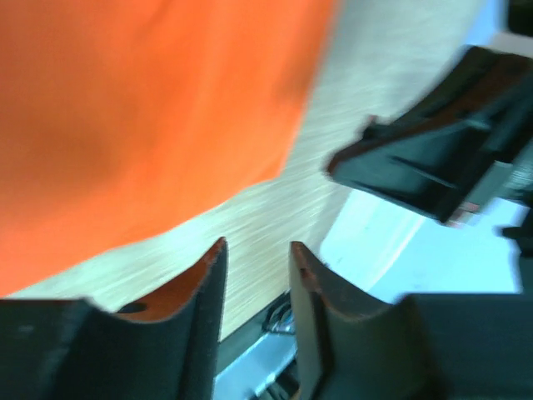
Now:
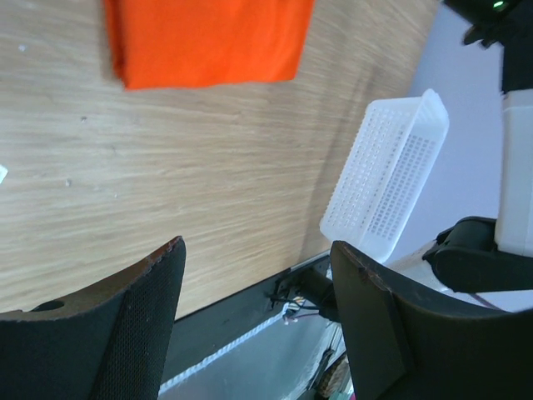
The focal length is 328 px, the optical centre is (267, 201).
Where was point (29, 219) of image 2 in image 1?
out of view
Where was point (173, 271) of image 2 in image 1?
on the gripper
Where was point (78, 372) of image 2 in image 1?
on the gripper
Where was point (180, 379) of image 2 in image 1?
out of view
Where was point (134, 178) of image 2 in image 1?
hidden
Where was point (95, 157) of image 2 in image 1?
hidden
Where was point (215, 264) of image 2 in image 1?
hidden
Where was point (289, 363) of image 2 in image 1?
[279, 352]
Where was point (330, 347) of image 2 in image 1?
hidden
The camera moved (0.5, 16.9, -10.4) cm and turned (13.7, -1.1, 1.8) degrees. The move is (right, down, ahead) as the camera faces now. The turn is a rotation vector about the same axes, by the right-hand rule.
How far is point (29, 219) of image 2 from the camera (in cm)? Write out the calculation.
Same point in image 1: out of view, so can't triangulate
Depth ≈ 25.8 cm
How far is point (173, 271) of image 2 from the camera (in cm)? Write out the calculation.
Same point in image 1: it moves with the camera, so can't triangulate
Depth ≈ 12.5 cm
